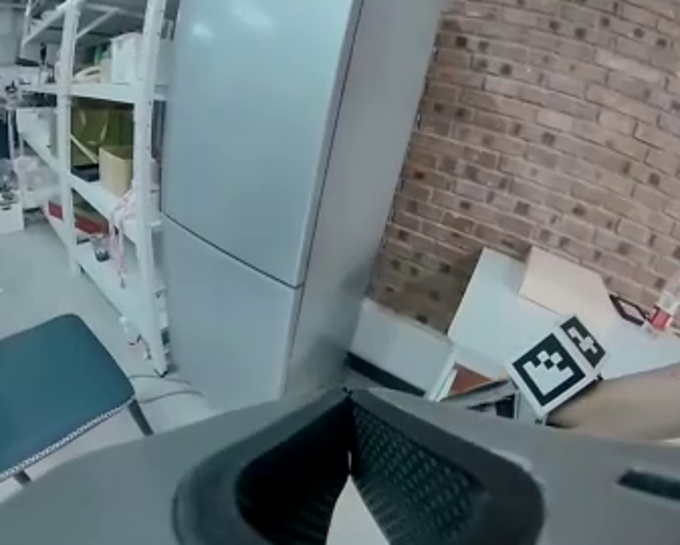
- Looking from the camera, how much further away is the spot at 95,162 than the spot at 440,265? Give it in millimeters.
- 195 millimetres
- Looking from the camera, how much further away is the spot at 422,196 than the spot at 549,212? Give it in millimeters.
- 193 millimetres
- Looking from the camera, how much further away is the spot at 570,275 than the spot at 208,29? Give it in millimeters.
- 217 millimetres
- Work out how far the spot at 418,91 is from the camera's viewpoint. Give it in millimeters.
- 836 millimetres
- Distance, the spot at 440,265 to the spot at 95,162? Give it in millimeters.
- 1767 millimetres
